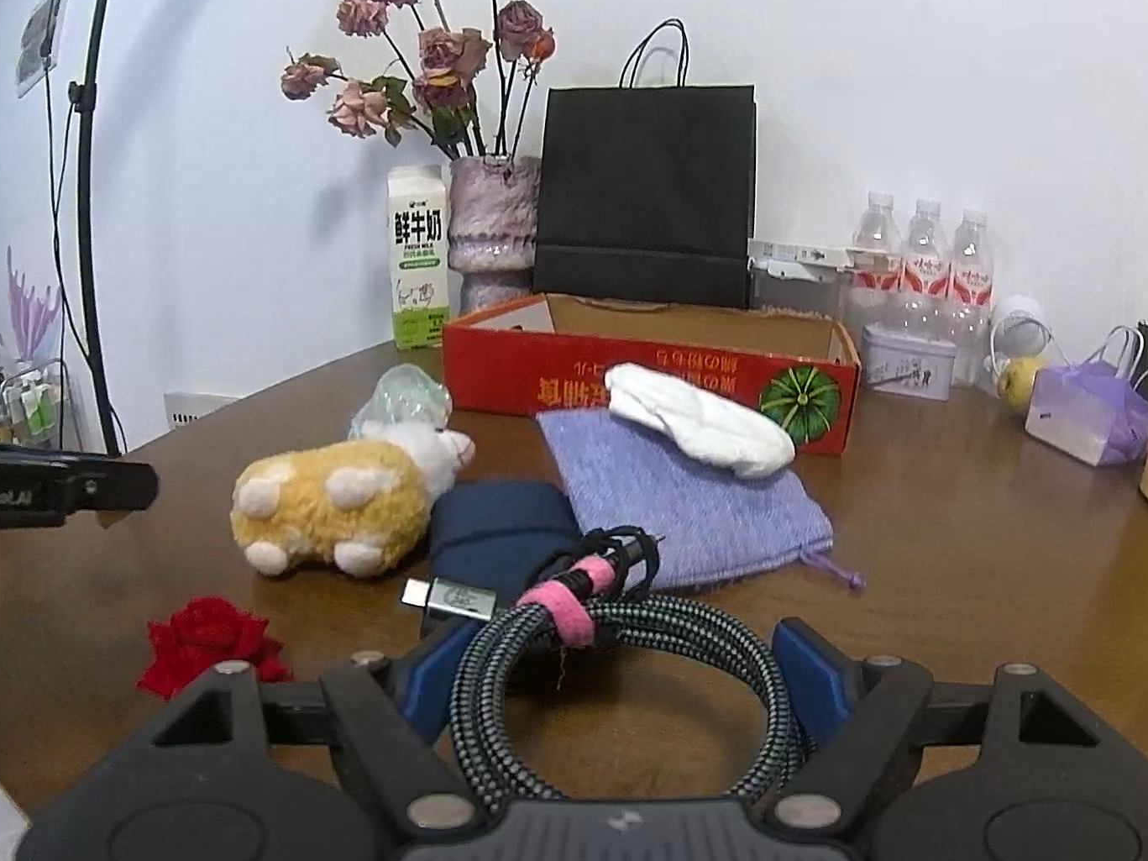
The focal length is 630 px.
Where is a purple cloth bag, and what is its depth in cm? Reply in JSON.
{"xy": [685, 497], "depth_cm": 28.9}
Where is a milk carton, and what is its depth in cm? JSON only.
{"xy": [418, 254], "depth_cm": 70.5}
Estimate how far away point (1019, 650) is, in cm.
24.0
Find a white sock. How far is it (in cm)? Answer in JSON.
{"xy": [698, 422], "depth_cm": 30.8}
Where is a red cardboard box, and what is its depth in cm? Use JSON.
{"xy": [584, 355], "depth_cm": 46.3}
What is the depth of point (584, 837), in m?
0.052
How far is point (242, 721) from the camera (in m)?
0.067
